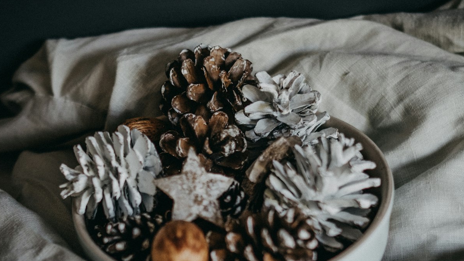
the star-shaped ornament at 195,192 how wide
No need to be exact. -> About 0.05 metres.
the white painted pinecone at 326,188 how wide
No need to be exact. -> About 0.07 metres.
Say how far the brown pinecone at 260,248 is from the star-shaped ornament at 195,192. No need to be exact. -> Approximately 0.06 metres.
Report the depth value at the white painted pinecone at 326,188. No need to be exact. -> It's 0.42 metres away.
